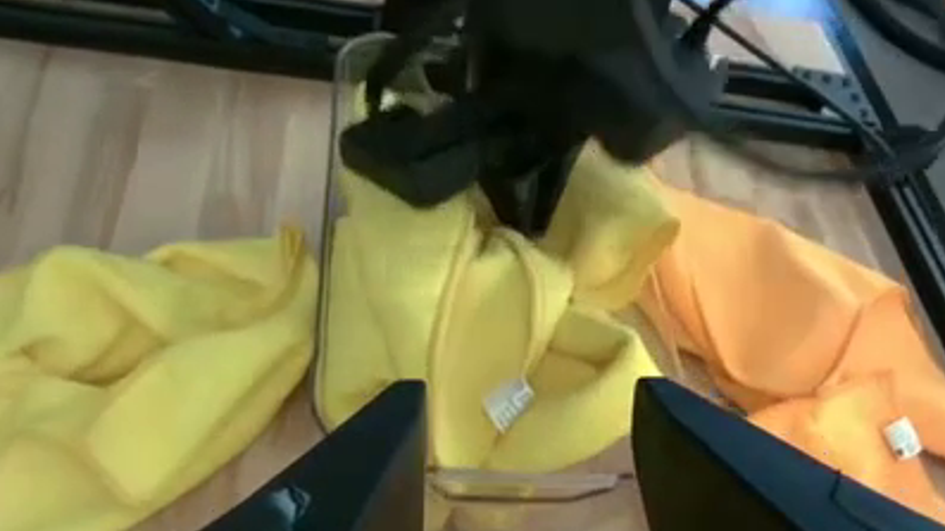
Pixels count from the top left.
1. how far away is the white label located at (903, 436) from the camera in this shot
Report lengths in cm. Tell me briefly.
45.1 cm from the camera.
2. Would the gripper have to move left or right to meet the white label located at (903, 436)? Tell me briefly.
The answer is right.
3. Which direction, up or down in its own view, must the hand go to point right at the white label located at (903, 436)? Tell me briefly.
Needs to go down.
